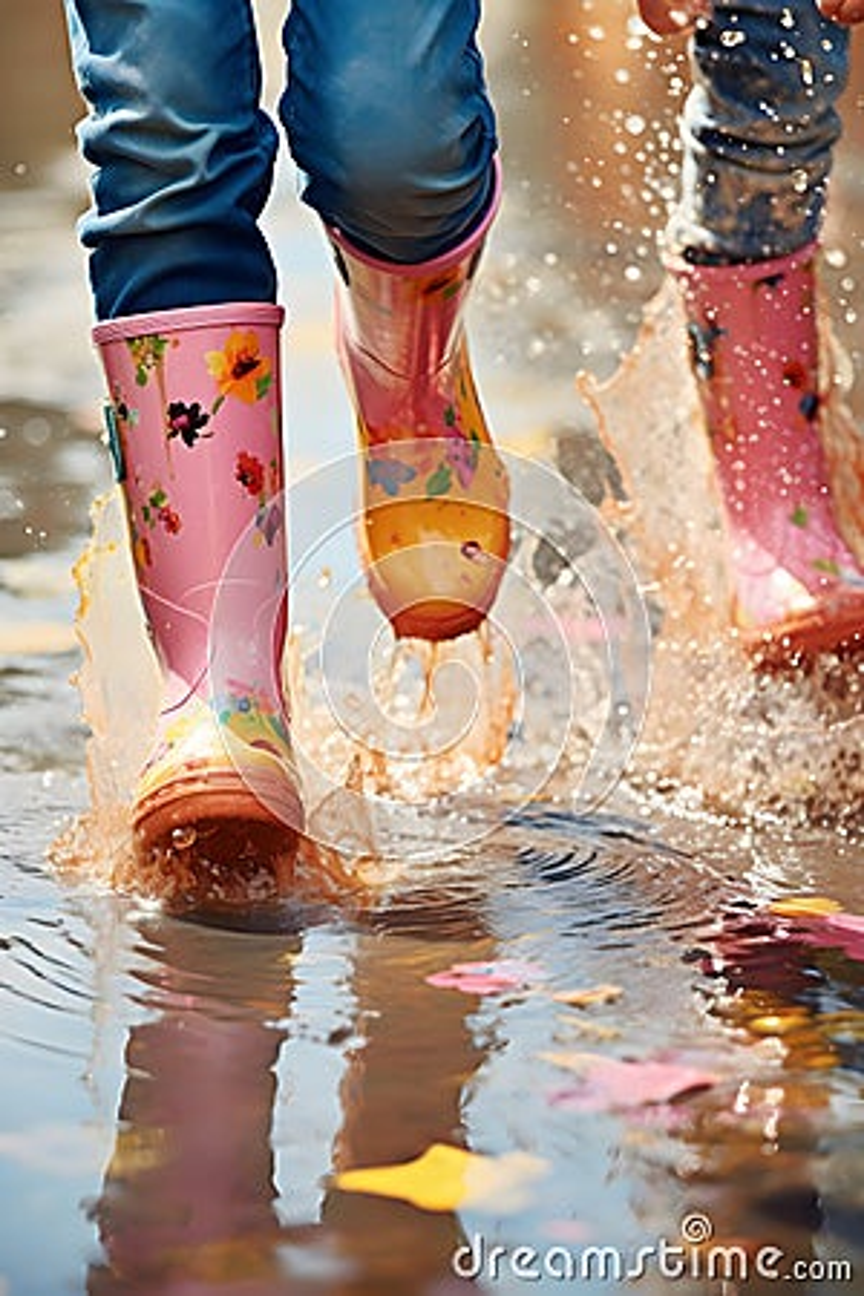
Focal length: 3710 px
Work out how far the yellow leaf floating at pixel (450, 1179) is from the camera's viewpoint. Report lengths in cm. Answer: 134.8 centimetres
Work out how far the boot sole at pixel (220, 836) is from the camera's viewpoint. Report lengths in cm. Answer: 173.2 centimetres
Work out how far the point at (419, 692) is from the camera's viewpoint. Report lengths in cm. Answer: 229.7 centimetres
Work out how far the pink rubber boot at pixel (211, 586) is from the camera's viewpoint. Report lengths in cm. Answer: 177.6 centimetres
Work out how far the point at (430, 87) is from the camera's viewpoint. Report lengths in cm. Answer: 182.9 centimetres
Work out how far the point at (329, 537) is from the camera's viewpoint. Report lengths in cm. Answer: 201.9 centimetres
